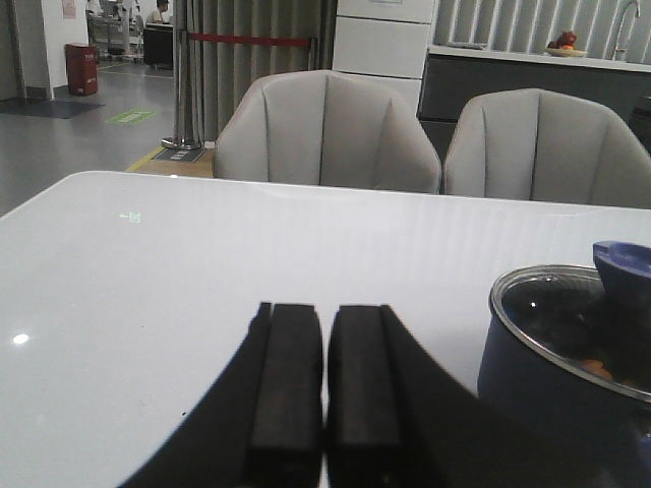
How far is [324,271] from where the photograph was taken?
0.579 m

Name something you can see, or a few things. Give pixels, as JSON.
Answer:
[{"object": "ham", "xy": [592, 369]}]

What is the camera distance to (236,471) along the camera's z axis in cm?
6.1

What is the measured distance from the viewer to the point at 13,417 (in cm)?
33.8

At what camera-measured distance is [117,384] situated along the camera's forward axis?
14.78 inches

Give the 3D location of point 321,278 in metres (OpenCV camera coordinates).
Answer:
(-0.005, 0.064, 0.562)

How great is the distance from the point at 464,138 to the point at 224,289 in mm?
764

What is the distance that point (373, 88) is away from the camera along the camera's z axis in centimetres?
114.7

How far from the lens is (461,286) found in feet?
1.873

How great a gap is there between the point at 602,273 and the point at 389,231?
1.319 feet

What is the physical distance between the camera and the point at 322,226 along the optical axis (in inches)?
27.90

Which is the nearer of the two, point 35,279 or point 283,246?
point 35,279

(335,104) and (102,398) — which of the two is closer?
(102,398)

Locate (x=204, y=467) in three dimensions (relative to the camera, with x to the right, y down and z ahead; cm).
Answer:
(-1.5, 3.0, 6.2)

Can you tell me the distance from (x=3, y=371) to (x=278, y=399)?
0.388m

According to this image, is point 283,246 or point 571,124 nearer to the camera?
point 283,246

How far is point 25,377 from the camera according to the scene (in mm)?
374

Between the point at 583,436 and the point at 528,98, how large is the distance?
1040 millimetres
